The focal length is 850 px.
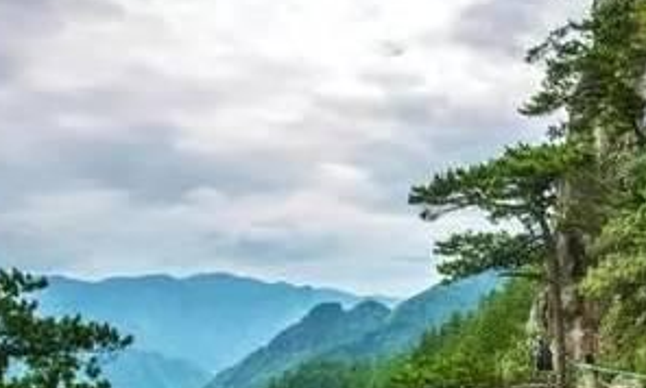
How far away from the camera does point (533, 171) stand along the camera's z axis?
1803 centimetres

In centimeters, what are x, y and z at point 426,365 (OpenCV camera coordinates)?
(228, 377, 1852)

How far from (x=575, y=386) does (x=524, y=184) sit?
4572 mm

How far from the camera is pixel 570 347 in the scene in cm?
2082

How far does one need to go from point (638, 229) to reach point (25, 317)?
10219 mm

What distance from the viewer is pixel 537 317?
2406 centimetres

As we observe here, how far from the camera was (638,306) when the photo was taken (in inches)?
540

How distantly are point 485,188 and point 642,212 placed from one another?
6519mm

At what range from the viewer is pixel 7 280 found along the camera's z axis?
1554 cm

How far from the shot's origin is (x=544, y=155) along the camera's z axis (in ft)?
59.5

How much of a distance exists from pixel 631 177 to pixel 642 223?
1988 millimetres

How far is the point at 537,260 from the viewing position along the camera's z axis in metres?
20.7

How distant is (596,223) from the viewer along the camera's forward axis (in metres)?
17.9

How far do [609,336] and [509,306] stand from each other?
134 feet

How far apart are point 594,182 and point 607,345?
3585 mm

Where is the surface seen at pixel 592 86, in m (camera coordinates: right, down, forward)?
(5.92, -2.40, 18.31)

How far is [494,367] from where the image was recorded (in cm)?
1999

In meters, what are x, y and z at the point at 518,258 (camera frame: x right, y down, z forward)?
(4.72, 1.55, 20.22)
